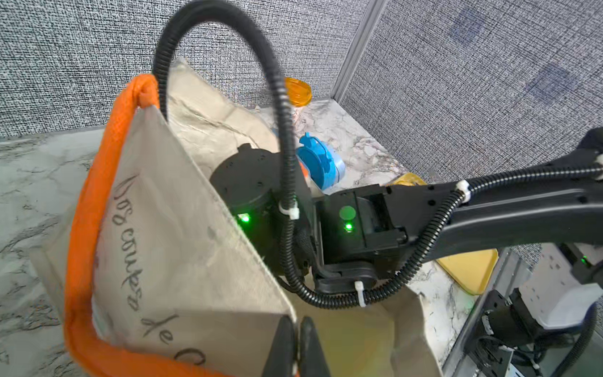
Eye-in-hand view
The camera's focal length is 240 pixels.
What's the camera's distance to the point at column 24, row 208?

~33.9 cm

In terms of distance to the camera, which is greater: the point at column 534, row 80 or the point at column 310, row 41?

The point at column 310, row 41

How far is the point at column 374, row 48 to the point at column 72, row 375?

~97.8 cm

